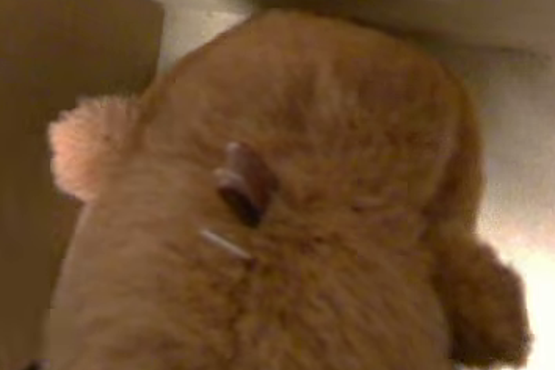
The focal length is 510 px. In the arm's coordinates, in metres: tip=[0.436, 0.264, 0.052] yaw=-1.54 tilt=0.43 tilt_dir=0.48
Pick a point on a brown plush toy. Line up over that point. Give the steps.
Brown plush toy: pixel (284, 289)
Where the gripper would land: (285, 245)
Error right in the image ≈ 0.012 m
Error up in the image ≈ 0.018 m (measured in the arm's xy plane; from this camera angle, the point appears below the landing spot)
Image right, in the arm's axes = (cos(yaw), sin(yaw)) = (cos(-1.54), sin(-1.54)) = (0.031, -1.000)
Image up, in the arm's axes = (-sin(yaw), cos(yaw)) = (1.000, 0.031)
Move = error right · image right + error up · image up = 0.012 · (0.031, -1.000) + 0.018 · (1.000, 0.031) = (0.018, -0.011) m
Target = tip + move = (0.436, 0.264) + (0.018, -0.011) = (0.454, 0.253) m
Distance to move = √(0.018² + (-0.011)²) = 0.021 m
Lined up before moving (within 0.02 m)? 0.021 ≥ 0.02, so no
